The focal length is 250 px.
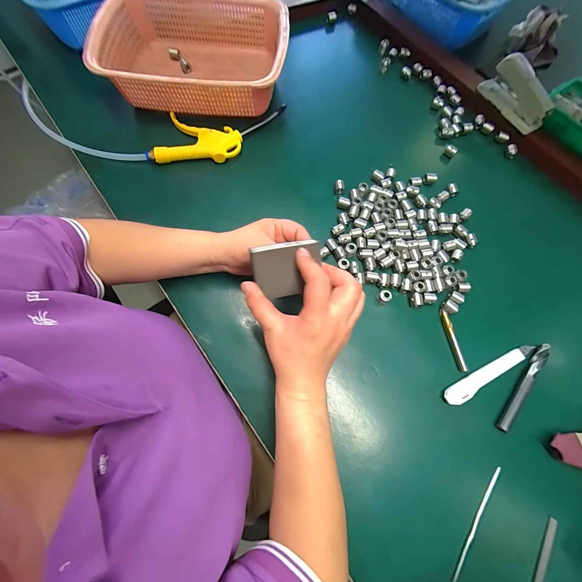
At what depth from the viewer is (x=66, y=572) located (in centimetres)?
12.7

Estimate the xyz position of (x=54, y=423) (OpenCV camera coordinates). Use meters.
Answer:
(-0.154, 0.086, 0.162)

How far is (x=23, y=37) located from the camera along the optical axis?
1.874ft

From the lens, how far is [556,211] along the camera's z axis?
18.42 inches

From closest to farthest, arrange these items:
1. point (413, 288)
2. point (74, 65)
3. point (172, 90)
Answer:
point (413, 288) < point (172, 90) < point (74, 65)

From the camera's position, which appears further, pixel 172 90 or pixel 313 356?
pixel 172 90

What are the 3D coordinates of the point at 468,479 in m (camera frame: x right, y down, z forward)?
(0.207, 0.219, 0.291)

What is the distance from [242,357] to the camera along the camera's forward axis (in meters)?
0.324

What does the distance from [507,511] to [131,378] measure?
0.428 m

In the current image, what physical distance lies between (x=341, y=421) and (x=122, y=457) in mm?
225

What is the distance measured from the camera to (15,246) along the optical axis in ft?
0.730

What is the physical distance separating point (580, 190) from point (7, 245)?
0.790m

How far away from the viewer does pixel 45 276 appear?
0.229m

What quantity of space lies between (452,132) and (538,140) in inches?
5.58

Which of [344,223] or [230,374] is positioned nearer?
[230,374]

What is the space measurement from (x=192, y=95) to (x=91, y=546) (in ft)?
1.722

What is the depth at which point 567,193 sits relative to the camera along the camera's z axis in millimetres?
444

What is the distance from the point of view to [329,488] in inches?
9.12

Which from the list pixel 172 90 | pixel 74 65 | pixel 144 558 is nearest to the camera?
pixel 144 558

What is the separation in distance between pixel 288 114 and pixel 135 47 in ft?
1.077

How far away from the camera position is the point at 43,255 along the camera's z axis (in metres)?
0.238

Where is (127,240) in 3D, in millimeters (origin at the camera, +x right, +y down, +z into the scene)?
(-196, -60, 298)

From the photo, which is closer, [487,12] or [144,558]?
[144,558]
